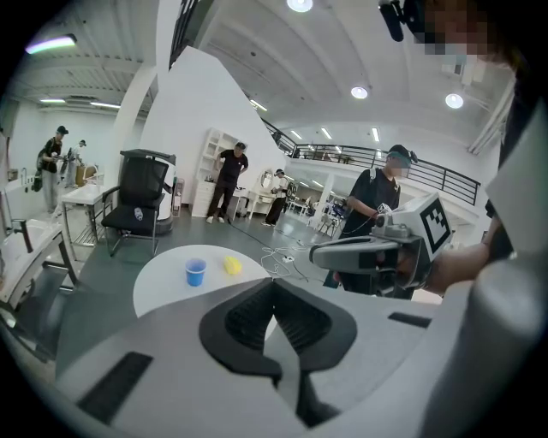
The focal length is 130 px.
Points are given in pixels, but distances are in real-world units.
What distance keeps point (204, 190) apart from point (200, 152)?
89.2cm

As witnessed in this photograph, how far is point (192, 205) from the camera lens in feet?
7.984

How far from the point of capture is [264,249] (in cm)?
218.0

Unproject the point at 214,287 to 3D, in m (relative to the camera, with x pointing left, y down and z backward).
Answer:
(0.199, 0.240, -0.391)

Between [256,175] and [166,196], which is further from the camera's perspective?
[256,175]

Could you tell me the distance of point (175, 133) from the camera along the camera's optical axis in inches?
75.52

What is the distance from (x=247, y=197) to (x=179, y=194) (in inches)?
75.63

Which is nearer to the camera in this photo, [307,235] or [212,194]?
[212,194]

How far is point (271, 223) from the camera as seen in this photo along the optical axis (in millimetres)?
3561

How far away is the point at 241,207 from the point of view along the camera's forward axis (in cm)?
331.0

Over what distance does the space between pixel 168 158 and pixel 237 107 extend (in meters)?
2.286

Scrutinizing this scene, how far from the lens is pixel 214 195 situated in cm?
246.7

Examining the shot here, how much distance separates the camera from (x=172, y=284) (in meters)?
0.326

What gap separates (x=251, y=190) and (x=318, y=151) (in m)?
3.617

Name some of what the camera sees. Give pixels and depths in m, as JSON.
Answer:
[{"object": "cup", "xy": [196, 272], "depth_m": 0.337}]

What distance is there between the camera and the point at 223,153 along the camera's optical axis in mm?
2353

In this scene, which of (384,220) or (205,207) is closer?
(384,220)

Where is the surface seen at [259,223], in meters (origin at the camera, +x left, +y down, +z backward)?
(0.350, 0.159, -3.362)
